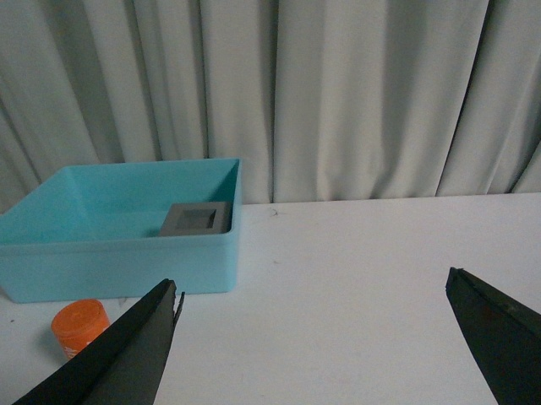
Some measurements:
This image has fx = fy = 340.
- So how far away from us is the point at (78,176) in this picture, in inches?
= 23
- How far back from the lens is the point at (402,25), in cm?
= 50
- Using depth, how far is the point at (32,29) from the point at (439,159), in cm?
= 68
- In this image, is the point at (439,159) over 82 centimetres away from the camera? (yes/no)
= No
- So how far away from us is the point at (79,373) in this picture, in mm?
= 64
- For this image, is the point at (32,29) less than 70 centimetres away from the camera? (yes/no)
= Yes
